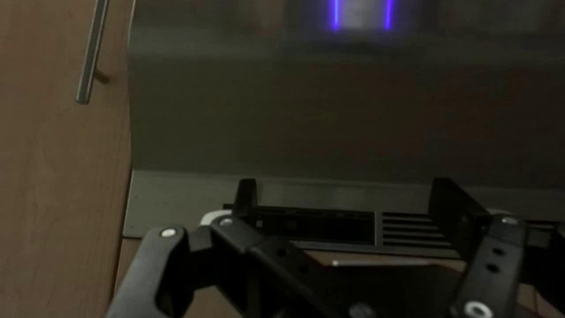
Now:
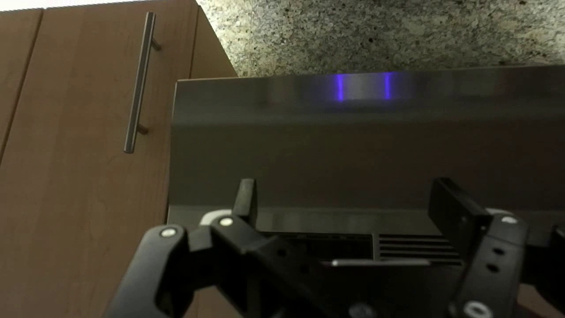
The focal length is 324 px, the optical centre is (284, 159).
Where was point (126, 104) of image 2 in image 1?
[83, 47]
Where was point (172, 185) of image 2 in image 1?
[132, 143]
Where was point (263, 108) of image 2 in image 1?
[243, 37]
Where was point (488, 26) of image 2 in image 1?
out of view
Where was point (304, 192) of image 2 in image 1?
[294, 158]
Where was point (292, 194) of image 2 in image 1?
[280, 160]
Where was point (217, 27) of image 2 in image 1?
out of view
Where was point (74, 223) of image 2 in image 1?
[17, 188]
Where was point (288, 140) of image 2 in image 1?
[277, 85]
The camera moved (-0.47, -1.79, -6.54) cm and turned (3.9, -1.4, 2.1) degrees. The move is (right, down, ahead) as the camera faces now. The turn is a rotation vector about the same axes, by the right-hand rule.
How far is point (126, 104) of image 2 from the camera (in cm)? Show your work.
In image 1: (83, 47)
Lens distortion: small
Corrected for the turn = (83, 47) rotated by (-3.9, 1.4, -2.1) degrees = (94, 80)
Shift in x = 94 − 126 = -32 px
Pixels from centre = 94 − 284 = -190 px
Depth = (focal length × move right − pixels from centre × move ahead) ÷ shift = (324 × (-0.47) − (-190) × (-6.54)) ÷ (-32) = (-152.28 − 1242.6) ÷ (-32) = -1394.88 ÷ (-32) = 43.6 cm
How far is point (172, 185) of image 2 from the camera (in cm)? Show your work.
In image 1: (132, 143)
Lens distortion: small
Corrected for the turn = (132, 143) rotated by (-3.9, 1.4, -2.1) degrees = (142, 170)
Shift in x = 142 − 172 = -30 px
Pixels from centre = 142 − 284 = -142 px
Depth = (focal length × move right − pixels from centre × move ahead) ÷ shift = (324 × (-0.47) − (-142) × (-6.54)) ÷ (-30) = (-152.28 − 928.68) ÷ (-30) = -1080.96 ÷ (-30) = 36.0 cm
